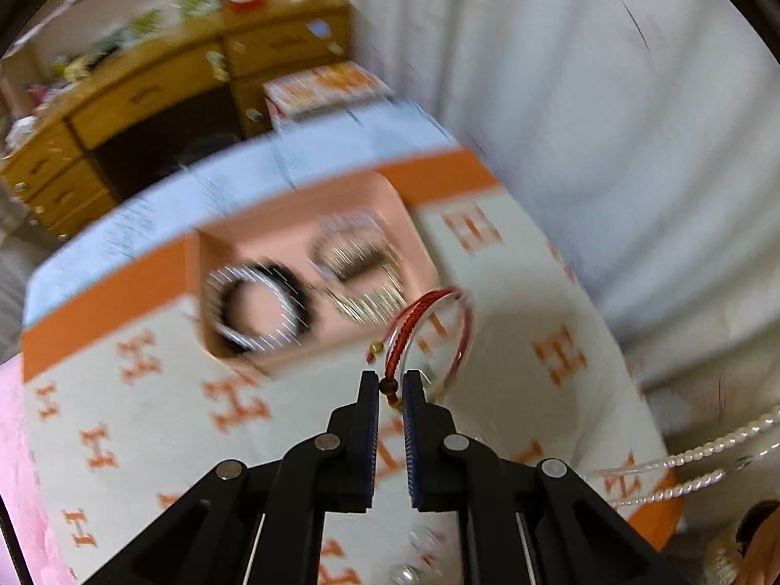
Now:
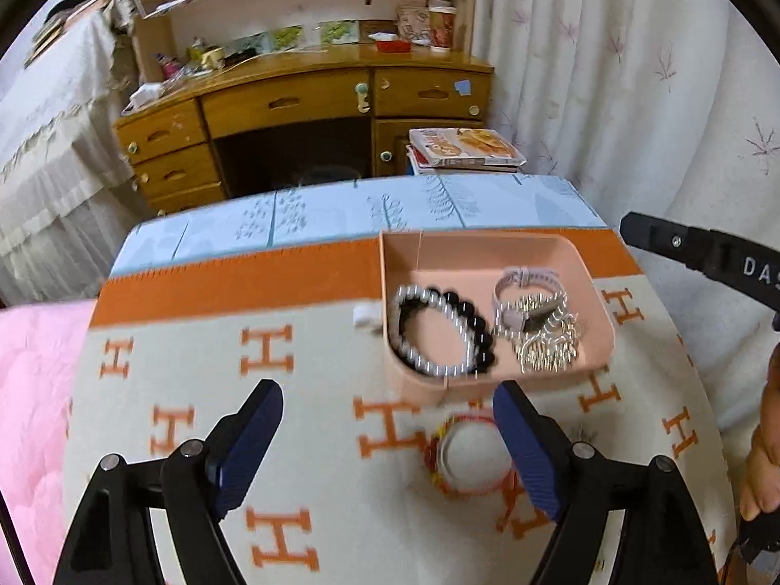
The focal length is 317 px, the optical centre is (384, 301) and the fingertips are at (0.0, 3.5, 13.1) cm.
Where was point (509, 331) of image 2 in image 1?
[330, 287]
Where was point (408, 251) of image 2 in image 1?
[225, 234]
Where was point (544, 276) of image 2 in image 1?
[360, 222]
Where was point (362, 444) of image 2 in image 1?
[219, 422]
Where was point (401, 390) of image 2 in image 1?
[237, 369]
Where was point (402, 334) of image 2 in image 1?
[225, 319]
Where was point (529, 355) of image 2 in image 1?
[349, 309]
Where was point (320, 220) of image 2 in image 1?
[167, 218]
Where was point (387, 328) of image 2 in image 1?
[202, 320]
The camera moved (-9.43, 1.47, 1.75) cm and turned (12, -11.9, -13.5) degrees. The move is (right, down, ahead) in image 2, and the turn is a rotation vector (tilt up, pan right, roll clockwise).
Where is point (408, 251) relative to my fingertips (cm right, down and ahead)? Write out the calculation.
Match in image 1: (225, 234)
Lens distortion: too large to triangulate
Depth ~ 26.6 cm
Right of the camera = (x - centre x) * depth / focal length = (408 - 384) * 26.6 / 317 = 2.0 cm
Down from the camera = (y - centre y) * depth / focal length = (251 - 301) * 26.6 / 317 = -4.2 cm
Offset = (right, down, depth) - fingertips = (2.0, -4.2, 26.6) - (0.0, 3.5, 13.1) = (2.0, -7.7, 13.5) cm
Would the fingertips close on that exact spot? no
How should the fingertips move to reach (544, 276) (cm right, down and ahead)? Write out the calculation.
Match in image 1: (360, 222)
Lens distortion: too large to triangulate
Depth ~ 25.7 cm
Right of the camera ~ 14.3 cm
Down from the camera ~ -2.3 cm
Offset = (right, down, depth) - fingertips = (14.3, -2.3, 25.7) - (0.0, 3.5, 13.1) = (14.3, -5.8, 12.6) cm
Would the fingertips close on that exact spot? no
